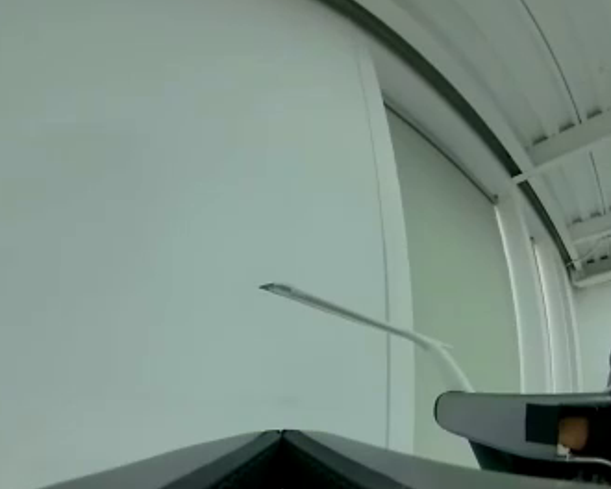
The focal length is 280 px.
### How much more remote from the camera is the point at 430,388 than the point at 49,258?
54.0cm

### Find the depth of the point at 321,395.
42.1cm

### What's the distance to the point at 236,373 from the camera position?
35.9cm

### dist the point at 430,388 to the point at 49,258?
103.3cm

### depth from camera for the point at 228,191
46.7cm

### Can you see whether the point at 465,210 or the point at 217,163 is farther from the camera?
the point at 465,210

